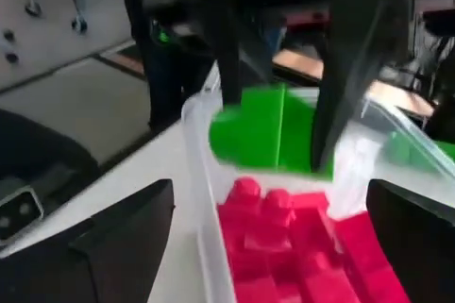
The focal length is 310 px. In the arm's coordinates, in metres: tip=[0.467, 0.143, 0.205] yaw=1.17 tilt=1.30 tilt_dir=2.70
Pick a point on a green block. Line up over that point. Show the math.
Green block: at (259, 133)
Going straight down, the gripper lands: below the image
Offset right in the image: about -0.004 m
Offset up in the image: about 0.024 m
Image right, in the arm's axes = (cos(yaw), sin(yaw)) = (cos(1.17), sin(1.17)) = (0.390, 0.921)
Image up, in the arm's axes = (-sin(yaw), cos(yaw)) = (-0.921, 0.390)
Move = offset right * image right + offset up * image up = -0.004 * (0.390, 0.921) + 0.024 * (-0.921, 0.390) = (-0.024, 0.006) m
Target = tip + move = (0.467, 0.143) + (-0.024, 0.006) = (0.443, 0.149) m
Length of the move = sqrt((-0.024)^2 + 0.006^2) = 0.025 m
Lined up before the move (within 0.02 m)? 0.025 >= 0.02, so no
